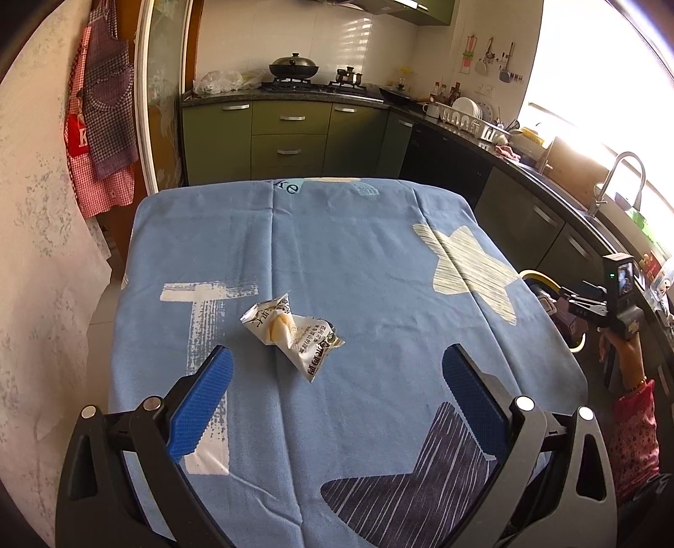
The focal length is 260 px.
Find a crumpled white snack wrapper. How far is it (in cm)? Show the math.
Position in the image: (291, 331)
Endpoints: (260, 302), (326, 357)
Span in the image = sqrt((326 - 260)**2 + (357 - 302)**2) = 86 px
Actual span ~ 7.7 cm
Distance from the camera = focal length * actual span / span in the image = 260 * 7.7 / 86 = 23.3 cm
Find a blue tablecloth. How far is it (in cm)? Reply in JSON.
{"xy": [337, 270], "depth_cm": 32.0}
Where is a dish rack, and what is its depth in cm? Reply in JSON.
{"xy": [468, 118], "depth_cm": 112.7}
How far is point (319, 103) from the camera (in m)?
1.269
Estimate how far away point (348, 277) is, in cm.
31.5
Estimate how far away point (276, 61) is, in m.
1.154
